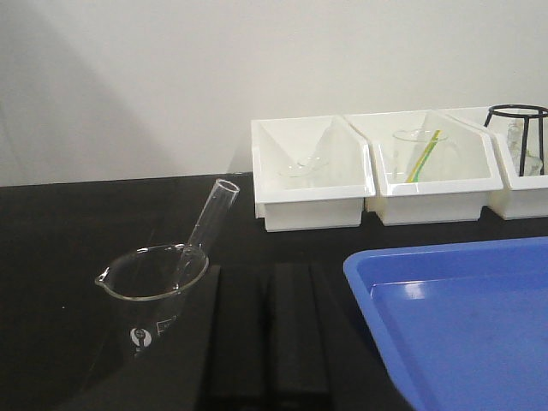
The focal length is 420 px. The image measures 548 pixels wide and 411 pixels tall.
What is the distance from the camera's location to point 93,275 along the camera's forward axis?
496 mm

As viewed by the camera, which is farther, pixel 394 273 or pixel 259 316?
pixel 394 273

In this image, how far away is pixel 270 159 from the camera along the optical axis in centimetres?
63.4

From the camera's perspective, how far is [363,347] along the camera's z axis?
79mm

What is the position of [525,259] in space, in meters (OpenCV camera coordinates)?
(0.273, 0.074, 0.445)

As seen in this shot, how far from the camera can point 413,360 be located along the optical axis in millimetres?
347

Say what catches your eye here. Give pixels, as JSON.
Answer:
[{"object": "wide glass beaker", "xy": [155, 296]}]

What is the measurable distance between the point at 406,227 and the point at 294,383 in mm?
530

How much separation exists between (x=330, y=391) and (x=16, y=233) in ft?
2.164

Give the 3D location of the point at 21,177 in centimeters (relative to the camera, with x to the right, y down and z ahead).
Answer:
(-46.0, -2.0, 81.1)

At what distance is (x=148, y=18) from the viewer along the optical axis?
0.718 meters

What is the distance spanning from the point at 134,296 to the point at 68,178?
56.7cm

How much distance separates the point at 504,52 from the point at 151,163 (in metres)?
0.673

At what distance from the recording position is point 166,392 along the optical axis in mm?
64

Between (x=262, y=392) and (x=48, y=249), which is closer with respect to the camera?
(x=262, y=392)

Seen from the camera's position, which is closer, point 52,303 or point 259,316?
point 259,316

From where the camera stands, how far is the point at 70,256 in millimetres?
542

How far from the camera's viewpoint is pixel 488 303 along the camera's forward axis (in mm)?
410
